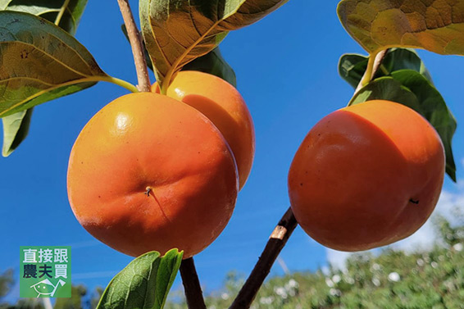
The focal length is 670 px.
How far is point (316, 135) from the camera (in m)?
0.37
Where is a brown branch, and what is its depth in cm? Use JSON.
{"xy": [192, 284], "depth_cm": 34.3}
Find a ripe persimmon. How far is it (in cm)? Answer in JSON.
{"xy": [152, 176], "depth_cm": 31.3}
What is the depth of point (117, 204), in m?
0.31
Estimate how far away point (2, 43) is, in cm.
33.1
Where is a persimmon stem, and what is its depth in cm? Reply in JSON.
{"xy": [370, 70], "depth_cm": 41.5}
